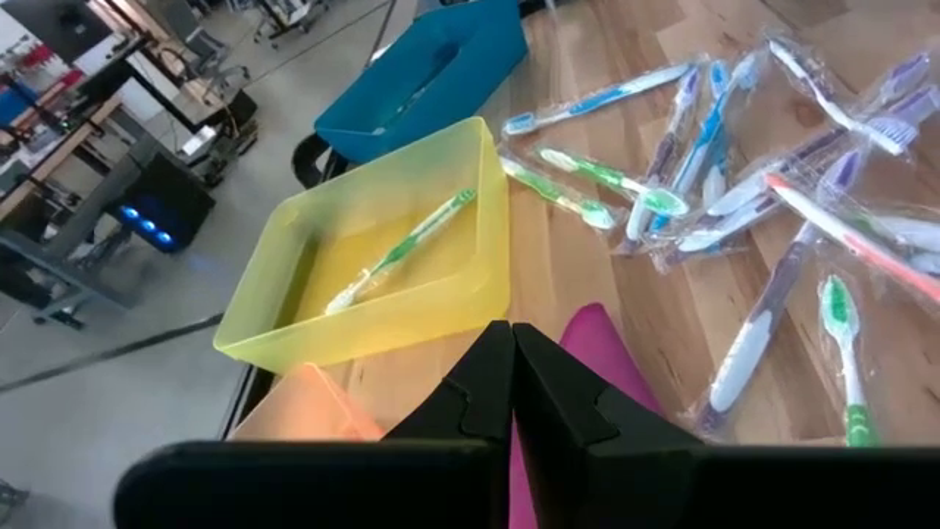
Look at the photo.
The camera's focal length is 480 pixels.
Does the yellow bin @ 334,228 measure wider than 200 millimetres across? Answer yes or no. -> yes
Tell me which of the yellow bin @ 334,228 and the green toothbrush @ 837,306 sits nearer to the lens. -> the green toothbrush
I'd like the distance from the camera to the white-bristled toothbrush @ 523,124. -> about 499 millimetres
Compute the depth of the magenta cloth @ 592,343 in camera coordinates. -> about 298 millimetres
